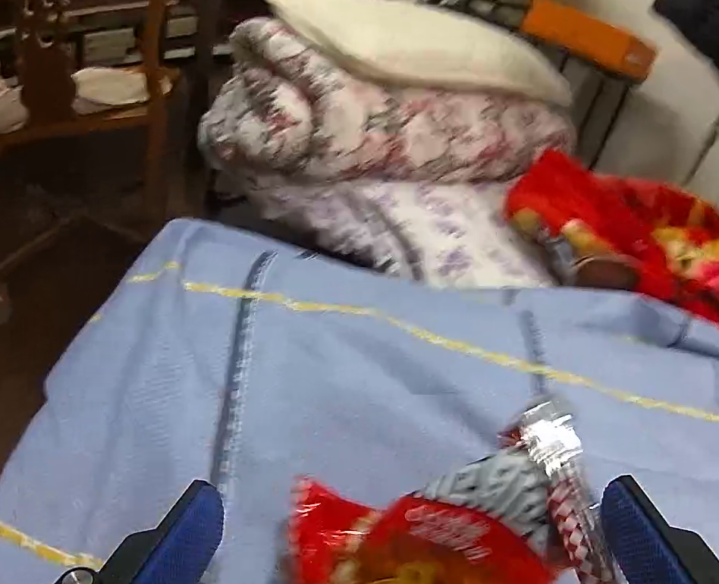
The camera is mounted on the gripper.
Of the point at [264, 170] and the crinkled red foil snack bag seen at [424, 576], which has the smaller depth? The crinkled red foil snack bag seen at [424, 576]
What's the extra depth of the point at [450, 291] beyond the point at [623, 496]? 20.0 cm
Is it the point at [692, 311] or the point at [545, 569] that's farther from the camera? The point at [692, 311]
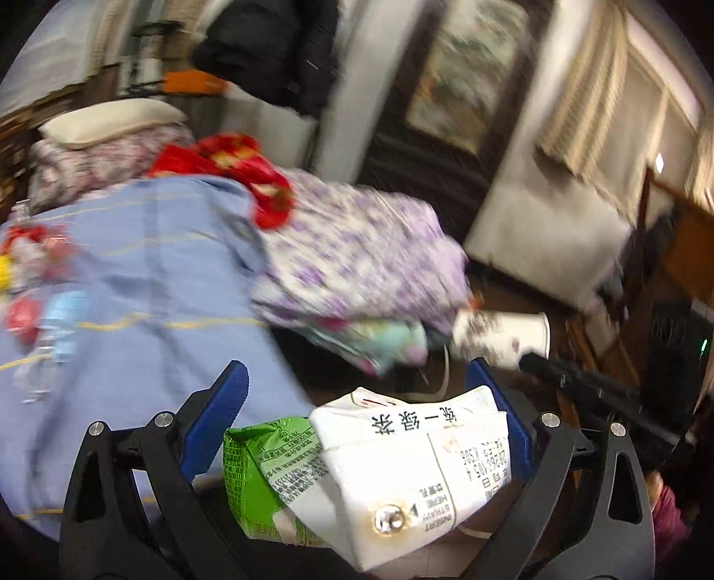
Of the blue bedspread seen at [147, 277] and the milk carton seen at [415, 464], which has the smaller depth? The milk carton
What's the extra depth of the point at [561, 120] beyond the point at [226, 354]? 71.7 cm
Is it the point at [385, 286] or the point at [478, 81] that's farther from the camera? The point at [478, 81]
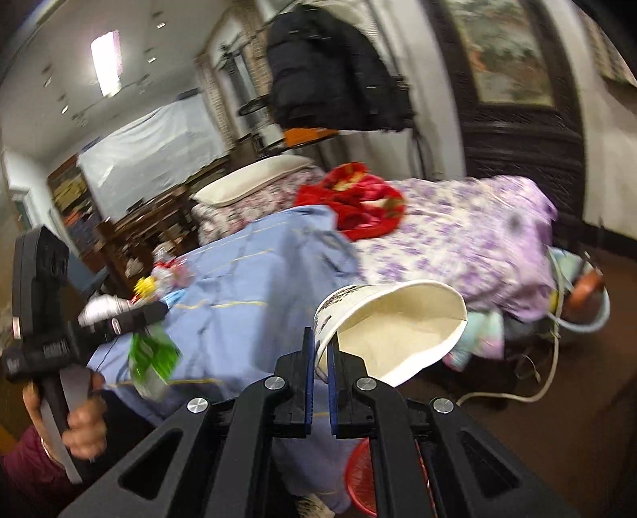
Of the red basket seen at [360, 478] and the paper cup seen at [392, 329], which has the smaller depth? The paper cup
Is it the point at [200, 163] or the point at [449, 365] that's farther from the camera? The point at [200, 163]
